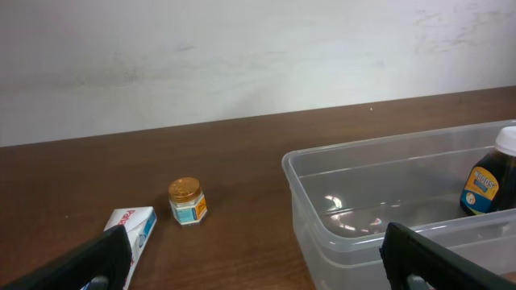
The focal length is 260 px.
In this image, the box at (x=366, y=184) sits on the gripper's right.
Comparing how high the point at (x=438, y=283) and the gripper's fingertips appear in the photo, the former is lower.
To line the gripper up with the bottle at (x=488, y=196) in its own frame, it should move 10.1in right and 4.2in down.
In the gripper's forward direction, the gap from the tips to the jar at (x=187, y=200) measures 7.3in.
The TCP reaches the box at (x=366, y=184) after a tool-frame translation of 5.2in right, 4.4in down and 7.8in forward.
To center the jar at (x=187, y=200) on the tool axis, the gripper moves 3.4in left and 5.0in down.
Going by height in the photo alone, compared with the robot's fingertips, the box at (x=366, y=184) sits higher.
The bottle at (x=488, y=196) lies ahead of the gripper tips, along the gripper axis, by 6.5in.
